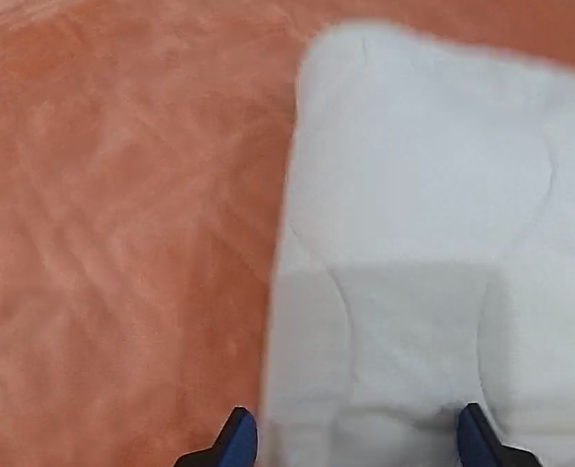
From where the picture was taken, the spot at x=78, y=418 is about 168 mm away.
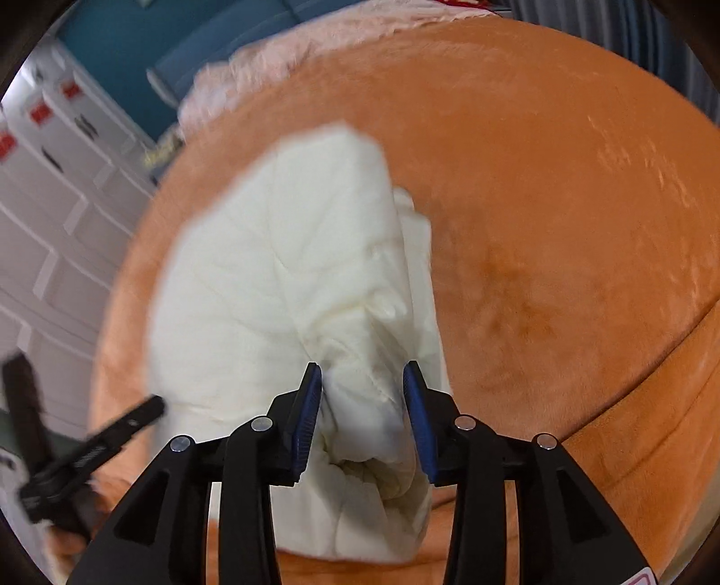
From where the picture was taken, the spot at x=224, y=186 is about 493 mm away.
